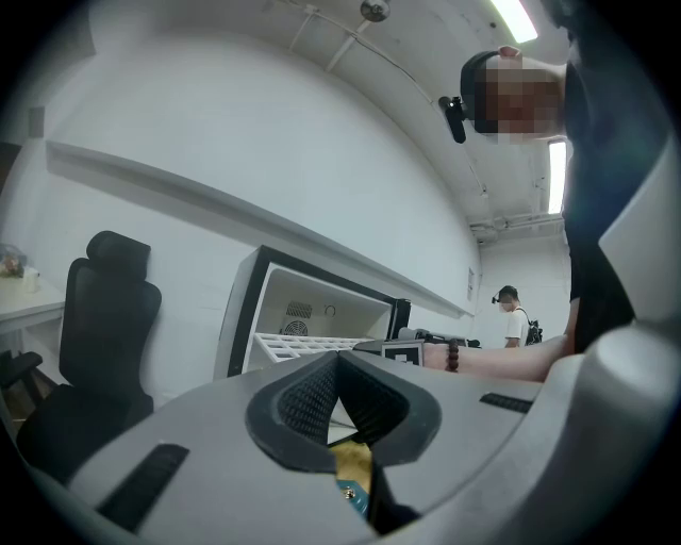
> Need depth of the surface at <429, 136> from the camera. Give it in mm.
1279 millimeters from the camera.
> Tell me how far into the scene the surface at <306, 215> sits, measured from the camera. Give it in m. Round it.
About 0.77 meters.
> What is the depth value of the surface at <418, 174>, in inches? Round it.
Depth: 55 inches.
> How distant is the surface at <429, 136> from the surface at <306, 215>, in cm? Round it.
Just about 170 centimeters.
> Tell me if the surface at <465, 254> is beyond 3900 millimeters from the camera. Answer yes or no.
No
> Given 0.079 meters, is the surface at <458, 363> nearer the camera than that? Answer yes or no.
No
